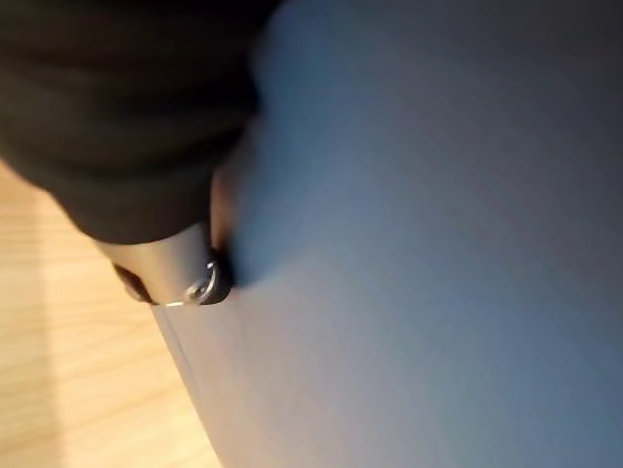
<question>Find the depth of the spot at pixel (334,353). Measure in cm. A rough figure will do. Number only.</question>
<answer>9</answer>
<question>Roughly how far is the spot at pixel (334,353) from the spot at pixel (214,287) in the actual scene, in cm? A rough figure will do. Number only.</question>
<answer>4</answer>
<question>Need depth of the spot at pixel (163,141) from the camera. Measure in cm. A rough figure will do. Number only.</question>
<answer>6</answer>
